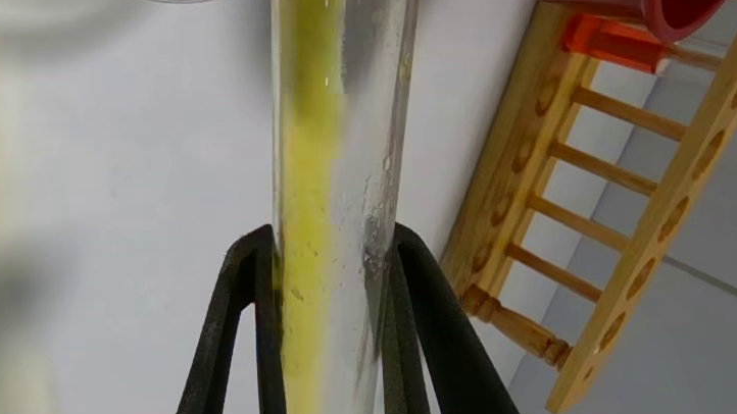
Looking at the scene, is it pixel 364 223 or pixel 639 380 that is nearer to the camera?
pixel 364 223

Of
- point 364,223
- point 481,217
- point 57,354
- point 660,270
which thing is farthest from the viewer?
point 660,270

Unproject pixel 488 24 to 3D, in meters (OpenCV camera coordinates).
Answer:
(0.047, -0.074, 0.289)

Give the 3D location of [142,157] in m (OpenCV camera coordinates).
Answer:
(-0.062, -0.014, 0.179)

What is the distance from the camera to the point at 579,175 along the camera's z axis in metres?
0.46

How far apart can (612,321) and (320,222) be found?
8.81 inches

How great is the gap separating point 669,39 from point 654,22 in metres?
0.02

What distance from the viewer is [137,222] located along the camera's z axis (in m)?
0.19

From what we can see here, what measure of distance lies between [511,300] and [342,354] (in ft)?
1.10

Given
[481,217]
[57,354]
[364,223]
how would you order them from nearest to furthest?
[364,223], [57,354], [481,217]

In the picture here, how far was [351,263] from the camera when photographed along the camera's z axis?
0.520ft

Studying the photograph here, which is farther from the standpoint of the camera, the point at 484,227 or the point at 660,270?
the point at 660,270

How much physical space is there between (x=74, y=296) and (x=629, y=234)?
0.43m

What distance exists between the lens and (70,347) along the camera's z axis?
0.608 feet

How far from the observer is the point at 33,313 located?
0.556ft

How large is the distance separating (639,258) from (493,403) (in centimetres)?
19.3

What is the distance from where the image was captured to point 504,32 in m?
0.30

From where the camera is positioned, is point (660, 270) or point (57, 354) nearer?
point (57, 354)

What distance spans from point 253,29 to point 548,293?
1.336 ft

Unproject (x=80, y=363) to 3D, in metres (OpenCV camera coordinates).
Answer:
(-0.089, 0.048, 0.191)

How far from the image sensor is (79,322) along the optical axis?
185 mm

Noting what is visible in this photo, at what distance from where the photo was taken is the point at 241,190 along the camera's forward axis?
0.22 metres

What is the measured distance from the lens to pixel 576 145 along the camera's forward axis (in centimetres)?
43.0
